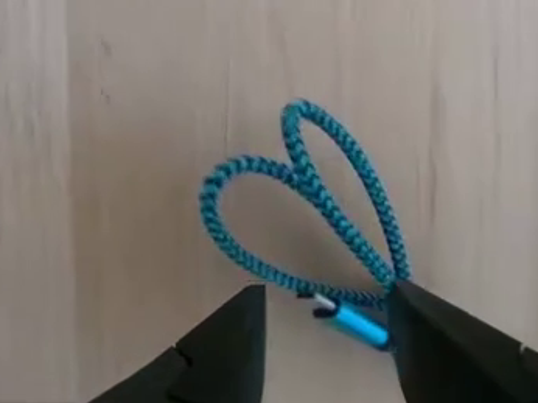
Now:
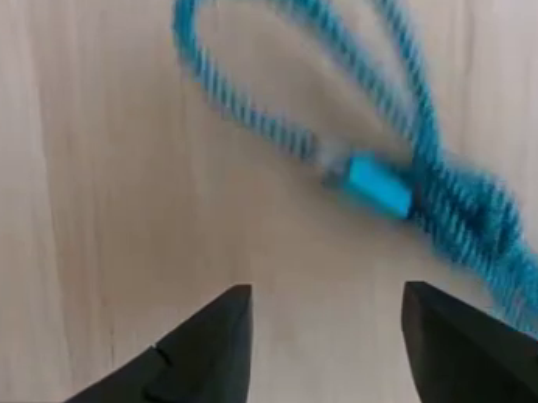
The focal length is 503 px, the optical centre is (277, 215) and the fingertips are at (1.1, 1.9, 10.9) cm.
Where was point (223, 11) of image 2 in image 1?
[240, 192]
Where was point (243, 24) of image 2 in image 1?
[256, 200]
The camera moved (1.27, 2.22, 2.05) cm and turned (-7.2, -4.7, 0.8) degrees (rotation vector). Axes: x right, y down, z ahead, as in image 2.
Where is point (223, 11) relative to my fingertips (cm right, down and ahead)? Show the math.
Match in image 1: (240, 192)
Lens distortion: small
Without the rotation = (240, 192) rotated by (7.2, 4.7, -0.8) degrees = (280, 128)
Disparity in y = 128 − 11 = 117 px
Pixels from centre = 128 − 215 = -87 px
Depth = (focal length × move down − pixels from centre × move ahead) ÷ disparity = (503 × 2.22 − (-87) × 2.05) ÷ 117 = (1116.66 − (-178.35)) ÷ 117 = 1295.01 ÷ 117 = 11.1 cm
Right of the camera = (x − centre x) × depth ÷ focal length = (223 − 277) × 11.1 ÷ 503 = -1.2 cm
Down from the camera = (y − centre y) × depth ÷ focal length = (11 − 215) × 11.1 ÷ 503 = -4.5 cm
From the fingertips = (right, down, depth) − fingertips = (-1.2, -4.5, 11.1) − (1.1, 1.9, 10.9) = (-2.3, -6.4, 0.2) cm
Would closing now pinch that exact spot? no
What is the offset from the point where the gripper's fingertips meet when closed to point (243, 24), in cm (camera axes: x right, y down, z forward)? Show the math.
Match in image 1: (256, 200)
Lens distortion: small
Without the rotation = (256, 200) rotated by (7.2, 4.7, -0.8) degrees = (297, 136)
Disparity in y = 136 − 24 = 112 px
Pixels from centre = 136 − 215 = -79 px
Depth = (focal length × move down − pixels from centre × move ahead) ÷ disparity = (503 × 2.22 − (-79) × 2.05) ÷ 112 = (1116.66 − (-161.95)) ÷ 112 = 1278.61 ÷ 112 = 11.4 cm
Right of the camera = (x − centre x) × depth ÷ focal length = (243 − 277) × 11.4 ÷ 503 = -0.8 cm
Down from the camera = (y − centre y) × depth ÷ focal length = (24 − 215) × 11.4 ÷ 503 = -4.3 cm
From the fingertips = (right, down, depth) − fingertips = (-0.8, -4.3, 11.4) − (1.1, 1.9, 10.9) = (-1.9, -6.2, 0.5) cm
Would closing now pinch that exact spot? no
